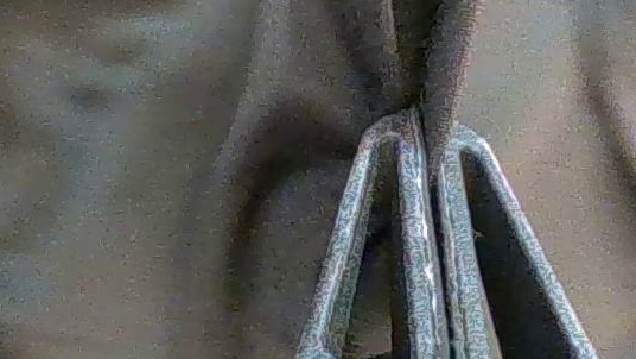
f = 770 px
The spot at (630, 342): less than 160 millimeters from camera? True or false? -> False
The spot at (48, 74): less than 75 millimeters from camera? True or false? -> False
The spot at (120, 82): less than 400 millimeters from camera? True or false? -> True
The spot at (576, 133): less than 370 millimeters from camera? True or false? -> True
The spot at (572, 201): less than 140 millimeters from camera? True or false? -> False
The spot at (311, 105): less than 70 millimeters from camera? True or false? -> False
